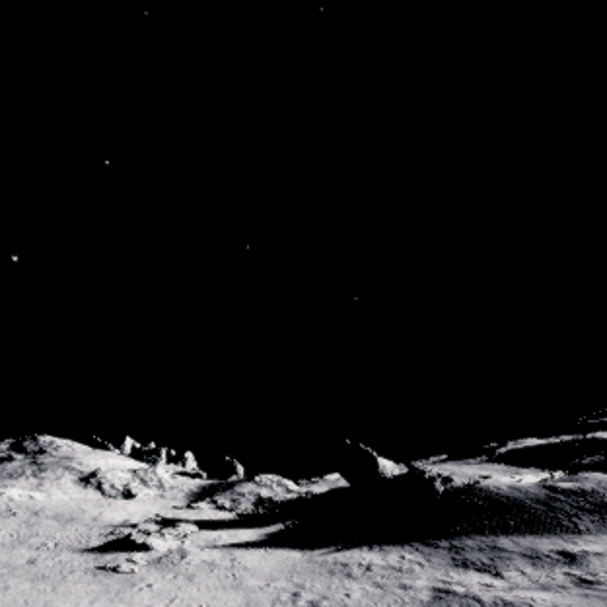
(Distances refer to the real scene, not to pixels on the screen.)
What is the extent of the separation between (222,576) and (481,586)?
951 centimetres

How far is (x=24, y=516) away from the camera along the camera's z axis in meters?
33.2

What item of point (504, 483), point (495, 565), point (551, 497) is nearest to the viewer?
point (495, 565)

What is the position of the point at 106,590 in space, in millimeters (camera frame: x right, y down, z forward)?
(-6281, 9601, 21105)

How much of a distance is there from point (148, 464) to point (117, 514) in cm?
1569

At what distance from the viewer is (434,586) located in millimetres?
20891

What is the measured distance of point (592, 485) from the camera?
98.6ft

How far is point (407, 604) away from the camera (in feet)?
62.3

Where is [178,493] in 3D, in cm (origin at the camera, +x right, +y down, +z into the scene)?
(-814, 1325, 4337)

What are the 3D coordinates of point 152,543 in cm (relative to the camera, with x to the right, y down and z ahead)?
(-622, 1053, 2739)

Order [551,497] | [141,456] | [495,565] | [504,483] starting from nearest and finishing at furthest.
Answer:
[495,565]
[551,497]
[504,483]
[141,456]

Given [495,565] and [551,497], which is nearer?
[495,565]

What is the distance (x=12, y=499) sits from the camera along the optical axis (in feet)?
122

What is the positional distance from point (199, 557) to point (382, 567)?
25.2 ft

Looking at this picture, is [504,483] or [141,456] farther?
[141,456]

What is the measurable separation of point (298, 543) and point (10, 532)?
1272cm

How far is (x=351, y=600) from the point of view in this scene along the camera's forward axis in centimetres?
1979

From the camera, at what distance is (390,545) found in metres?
27.4

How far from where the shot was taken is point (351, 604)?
1933cm

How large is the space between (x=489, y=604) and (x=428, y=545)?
28.2 ft

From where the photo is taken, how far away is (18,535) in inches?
1146

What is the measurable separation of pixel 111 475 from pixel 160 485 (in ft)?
10.3

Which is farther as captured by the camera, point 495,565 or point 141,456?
point 141,456
